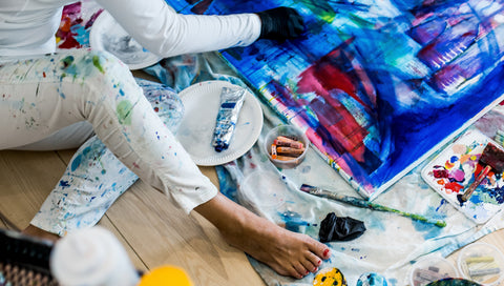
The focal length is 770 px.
viewer distance to the paint tube @ (227,117) (feet): 5.8
length of the paintbrush @ (368,204) (feet): 1.0
